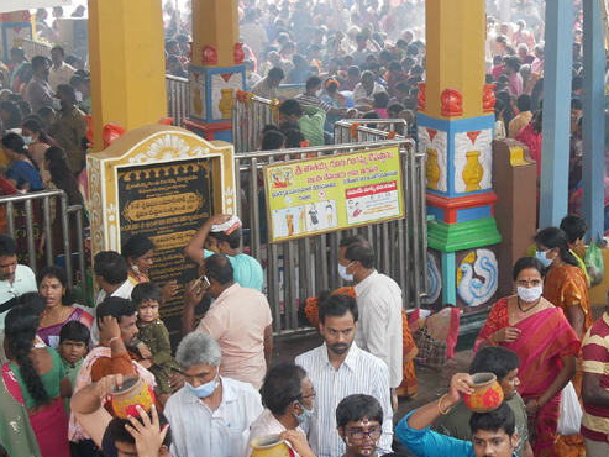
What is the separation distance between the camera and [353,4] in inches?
1296

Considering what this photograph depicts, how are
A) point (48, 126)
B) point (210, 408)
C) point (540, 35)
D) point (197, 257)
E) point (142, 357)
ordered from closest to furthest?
point (210, 408) < point (142, 357) < point (197, 257) < point (48, 126) < point (540, 35)

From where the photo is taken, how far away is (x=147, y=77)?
785cm

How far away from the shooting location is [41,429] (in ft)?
17.1

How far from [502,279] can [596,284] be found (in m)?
0.88

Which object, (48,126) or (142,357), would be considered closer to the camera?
(142,357)

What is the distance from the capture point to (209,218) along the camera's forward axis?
7.78 m

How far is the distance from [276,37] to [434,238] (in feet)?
52.0

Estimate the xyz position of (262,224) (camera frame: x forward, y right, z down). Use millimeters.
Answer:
(8616, -315, -38)

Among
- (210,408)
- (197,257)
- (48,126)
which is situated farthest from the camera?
(48,126)

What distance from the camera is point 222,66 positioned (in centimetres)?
1154

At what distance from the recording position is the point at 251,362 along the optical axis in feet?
18.8

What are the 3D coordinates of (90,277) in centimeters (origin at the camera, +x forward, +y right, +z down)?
(793, -147, 33)

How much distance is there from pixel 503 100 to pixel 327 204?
6.12 meters

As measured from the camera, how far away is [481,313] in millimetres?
8840

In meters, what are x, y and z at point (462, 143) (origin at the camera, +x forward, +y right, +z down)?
(8.56, 1.21, -0.65)

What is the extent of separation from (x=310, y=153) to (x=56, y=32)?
1677 cm

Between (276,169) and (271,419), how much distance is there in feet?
12.7

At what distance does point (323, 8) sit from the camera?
28667 millimetres

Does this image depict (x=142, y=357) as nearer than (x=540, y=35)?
Yes

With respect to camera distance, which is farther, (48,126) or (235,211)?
(48,126)

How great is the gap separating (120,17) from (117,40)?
0.51 ft

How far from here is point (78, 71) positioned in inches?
610
